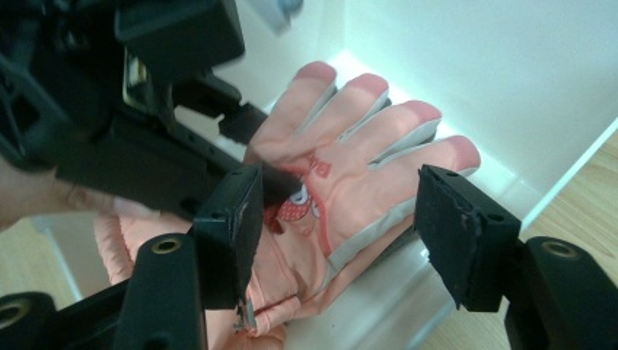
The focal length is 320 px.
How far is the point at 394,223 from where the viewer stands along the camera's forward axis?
0.152m

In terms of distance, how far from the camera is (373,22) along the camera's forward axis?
0.275 metres

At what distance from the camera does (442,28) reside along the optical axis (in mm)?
225

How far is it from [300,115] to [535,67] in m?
0.147

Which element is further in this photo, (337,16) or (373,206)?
(337,16)

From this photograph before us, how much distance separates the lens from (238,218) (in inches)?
2.85

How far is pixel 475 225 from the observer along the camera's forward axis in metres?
0.071

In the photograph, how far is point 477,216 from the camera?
7.2cm

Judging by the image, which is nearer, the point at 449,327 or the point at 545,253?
the point at 545,253

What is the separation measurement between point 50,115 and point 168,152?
3.3 cm

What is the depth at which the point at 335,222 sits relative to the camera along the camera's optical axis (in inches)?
5.99

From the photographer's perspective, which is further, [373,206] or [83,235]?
[83,235]

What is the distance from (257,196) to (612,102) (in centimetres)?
20.0

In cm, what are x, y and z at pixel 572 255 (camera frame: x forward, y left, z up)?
(6.2, -5.2, -1.6)

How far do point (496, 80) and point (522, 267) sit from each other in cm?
19.3

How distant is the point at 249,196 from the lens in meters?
0.083

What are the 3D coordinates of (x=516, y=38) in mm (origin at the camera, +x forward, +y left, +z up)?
(189, -126, 82)

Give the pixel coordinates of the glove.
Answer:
(365, 146)
